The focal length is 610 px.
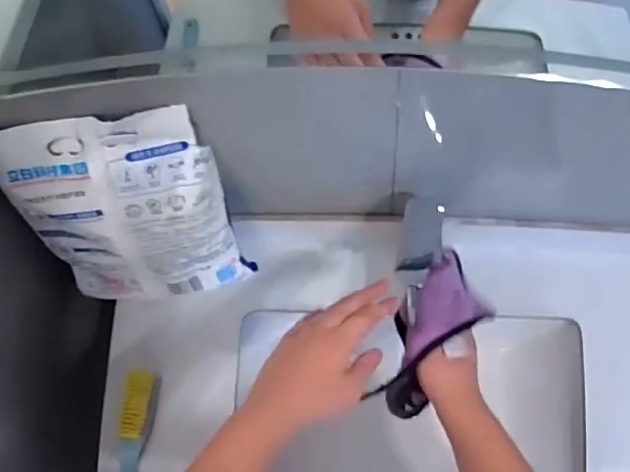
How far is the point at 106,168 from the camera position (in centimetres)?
59.5

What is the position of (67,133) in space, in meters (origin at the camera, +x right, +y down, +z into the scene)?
(-0.249, -0.111, 0.576)

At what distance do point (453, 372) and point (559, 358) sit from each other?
26.4 cm

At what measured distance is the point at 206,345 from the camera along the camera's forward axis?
0.751m

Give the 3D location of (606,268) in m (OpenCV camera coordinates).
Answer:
(0.384, 0.033, 0.733)

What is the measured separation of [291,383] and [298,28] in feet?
1.379

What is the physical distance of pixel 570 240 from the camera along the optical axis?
75.3cm

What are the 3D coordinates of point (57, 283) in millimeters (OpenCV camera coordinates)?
(-370, 59, 812)

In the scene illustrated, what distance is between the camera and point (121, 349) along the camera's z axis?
0.758 meters

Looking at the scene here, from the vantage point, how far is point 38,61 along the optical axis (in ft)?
2.376

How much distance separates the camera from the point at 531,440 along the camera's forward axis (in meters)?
0.711

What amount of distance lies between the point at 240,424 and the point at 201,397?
0.292 meters

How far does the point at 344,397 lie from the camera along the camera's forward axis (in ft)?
1.634

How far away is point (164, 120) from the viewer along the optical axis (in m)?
0.557

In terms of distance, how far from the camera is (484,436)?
18.96 inches

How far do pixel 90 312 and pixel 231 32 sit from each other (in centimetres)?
53.9
